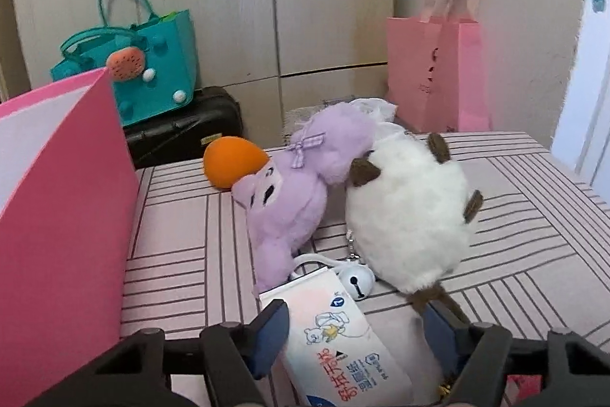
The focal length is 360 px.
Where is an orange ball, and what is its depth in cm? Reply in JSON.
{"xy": [232, 162], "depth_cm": 26.0}
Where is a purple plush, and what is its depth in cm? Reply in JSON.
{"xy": [295, 195], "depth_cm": 19.8}
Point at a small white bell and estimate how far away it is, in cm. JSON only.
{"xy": [359, 284], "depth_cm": 19.5}
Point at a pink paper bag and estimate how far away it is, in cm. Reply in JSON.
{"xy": [52, 234], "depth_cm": 11.5}
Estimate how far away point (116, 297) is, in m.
0.18
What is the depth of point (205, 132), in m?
0.73
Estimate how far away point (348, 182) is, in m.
0.20
